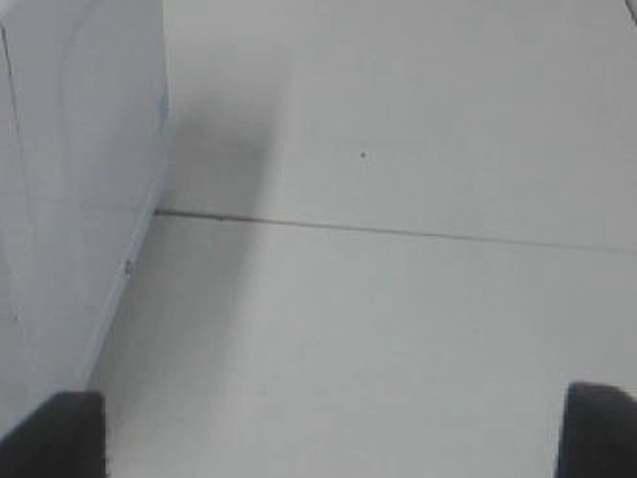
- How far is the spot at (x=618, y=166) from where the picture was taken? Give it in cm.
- Looks like 74.5cm.
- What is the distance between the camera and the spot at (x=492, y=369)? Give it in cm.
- Somewhere near 56.6cm.
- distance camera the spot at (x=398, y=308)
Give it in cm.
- Somewhere near 60.2cm.
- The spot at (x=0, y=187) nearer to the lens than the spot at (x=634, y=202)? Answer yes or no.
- yes
